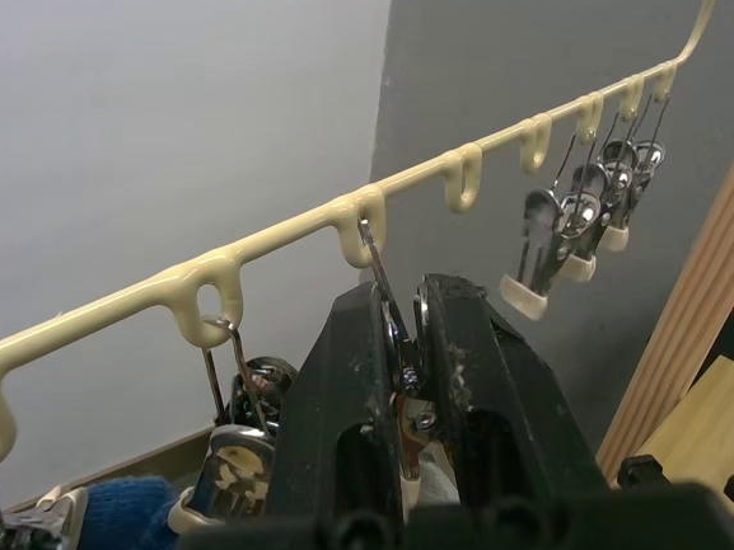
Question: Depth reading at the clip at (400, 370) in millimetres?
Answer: 91 millimeters

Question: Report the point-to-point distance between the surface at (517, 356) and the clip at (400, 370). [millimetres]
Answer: 23 millimeters

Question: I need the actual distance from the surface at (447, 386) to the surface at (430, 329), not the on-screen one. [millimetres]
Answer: 16 millimeters

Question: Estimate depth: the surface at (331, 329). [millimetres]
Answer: 85 millimeters

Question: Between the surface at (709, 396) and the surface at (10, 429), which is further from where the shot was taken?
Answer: the surface at (709, 396)

